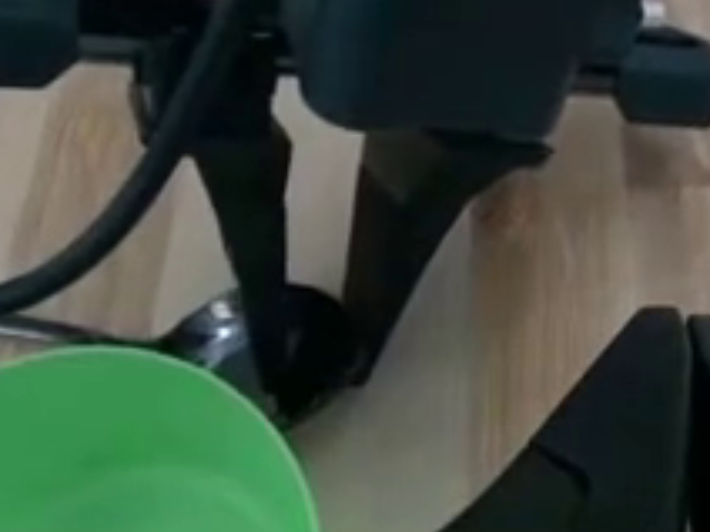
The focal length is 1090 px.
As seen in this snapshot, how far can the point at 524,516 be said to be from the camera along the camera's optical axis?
6.5 cm

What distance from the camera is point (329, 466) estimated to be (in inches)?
11.21

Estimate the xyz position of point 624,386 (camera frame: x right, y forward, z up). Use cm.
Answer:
(2.1, 8.4, -0.9)

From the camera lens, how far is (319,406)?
0.281m

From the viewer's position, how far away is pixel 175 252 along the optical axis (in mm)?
328

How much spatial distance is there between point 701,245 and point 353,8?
144 mm

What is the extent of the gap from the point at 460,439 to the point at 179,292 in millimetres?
93

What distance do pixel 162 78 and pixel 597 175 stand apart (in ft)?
0.424

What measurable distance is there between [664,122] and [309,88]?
10.2 cm

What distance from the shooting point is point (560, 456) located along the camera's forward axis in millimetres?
73

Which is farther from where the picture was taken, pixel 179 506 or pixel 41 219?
pixel 41 219

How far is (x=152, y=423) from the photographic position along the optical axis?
0.274 meters

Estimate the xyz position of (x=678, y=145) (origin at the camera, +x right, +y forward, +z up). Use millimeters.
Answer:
(92, 301, 34)

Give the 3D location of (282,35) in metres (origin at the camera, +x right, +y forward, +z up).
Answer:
(-0.013, 0.213, 0.044)

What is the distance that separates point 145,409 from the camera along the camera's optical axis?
10.61 inches

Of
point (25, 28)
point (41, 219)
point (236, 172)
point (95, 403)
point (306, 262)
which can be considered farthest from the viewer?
point (41, 219)

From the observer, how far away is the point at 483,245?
11.91 inches

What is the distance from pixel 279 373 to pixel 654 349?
7.21 inches

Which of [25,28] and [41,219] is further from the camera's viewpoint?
[41,219]

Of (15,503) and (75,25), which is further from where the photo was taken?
(15,503)

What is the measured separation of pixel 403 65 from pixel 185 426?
0.119 m

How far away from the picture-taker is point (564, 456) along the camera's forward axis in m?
0.073

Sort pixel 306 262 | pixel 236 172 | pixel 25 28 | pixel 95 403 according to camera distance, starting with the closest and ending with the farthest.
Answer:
pixel 25 28, pixel 236 172, pixel 95 403, pixel 306 262
